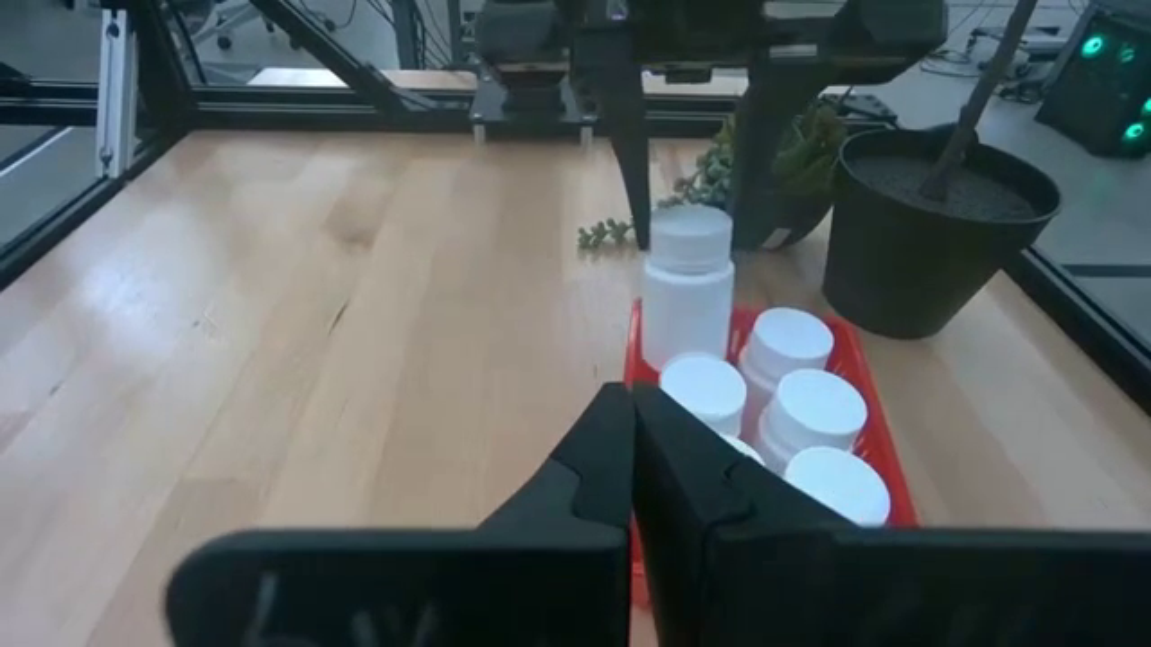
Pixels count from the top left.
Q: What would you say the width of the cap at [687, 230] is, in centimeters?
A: 3.3 cm
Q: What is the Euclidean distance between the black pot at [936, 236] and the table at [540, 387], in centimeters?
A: 23.4 cm
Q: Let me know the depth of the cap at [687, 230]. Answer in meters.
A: 0.244 m
